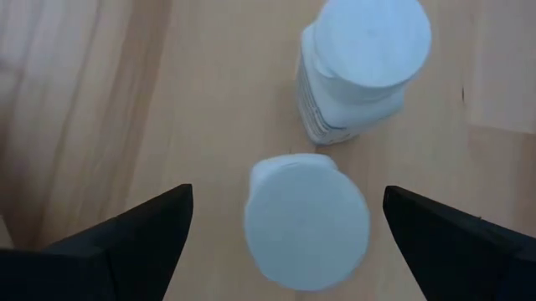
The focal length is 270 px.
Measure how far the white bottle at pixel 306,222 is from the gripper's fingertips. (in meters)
about 0.027 meters
